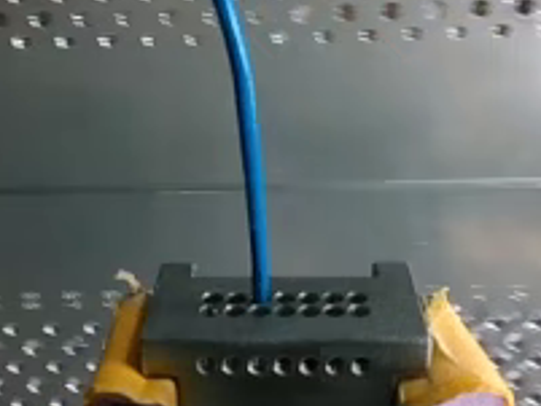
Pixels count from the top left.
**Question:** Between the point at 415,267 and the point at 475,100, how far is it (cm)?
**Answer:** 8.5cm.

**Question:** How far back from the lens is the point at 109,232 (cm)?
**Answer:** 39.5cm.

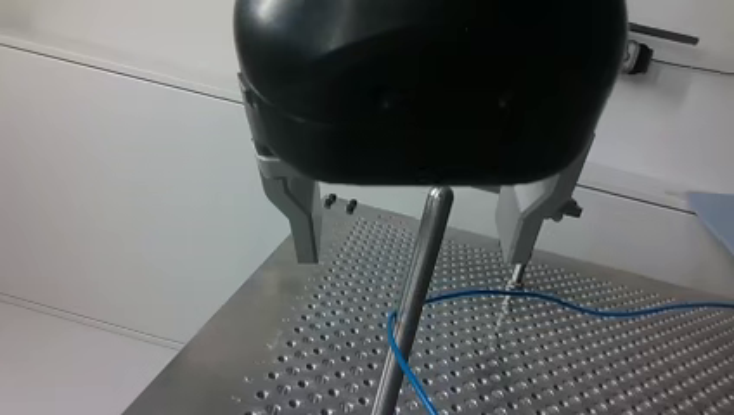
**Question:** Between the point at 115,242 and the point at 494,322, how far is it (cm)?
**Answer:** 115.4cm.

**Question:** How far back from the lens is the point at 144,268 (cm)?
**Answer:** 135.8cm.

